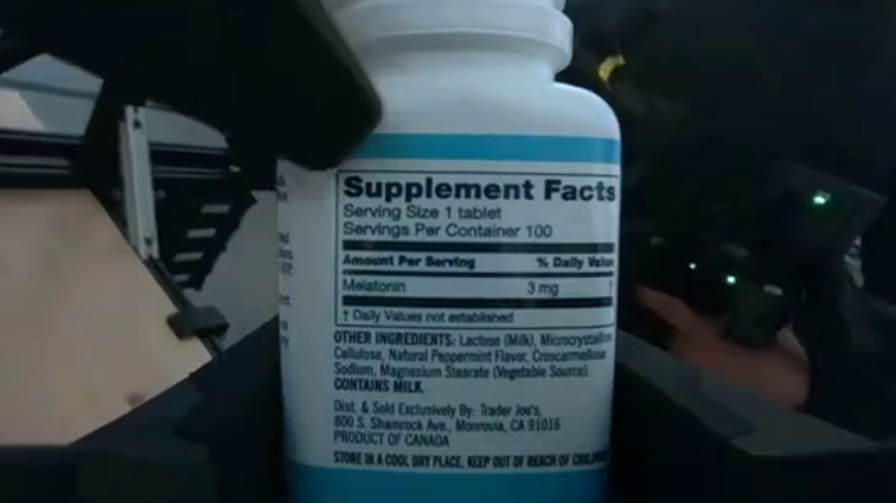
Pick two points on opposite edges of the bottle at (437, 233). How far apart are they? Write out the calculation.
Actual span ≈ 4.6 cm
Endpoints: (278, 233), (617, 233)
Span in pixels = 617 - 278 = 339 px
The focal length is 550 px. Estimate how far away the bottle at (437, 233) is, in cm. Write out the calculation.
Depth = focal length * actual span / span in pixels = 550 * 4.6 / 339 = 7.5 cm
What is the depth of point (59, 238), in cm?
50.2
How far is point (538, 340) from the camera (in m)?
0.070
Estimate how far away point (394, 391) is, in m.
0.070
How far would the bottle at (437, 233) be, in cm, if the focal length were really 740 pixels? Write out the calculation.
Depth = focal length * actual span / span in pixels = 740 * 4.6 / 339 = 10.0 cm
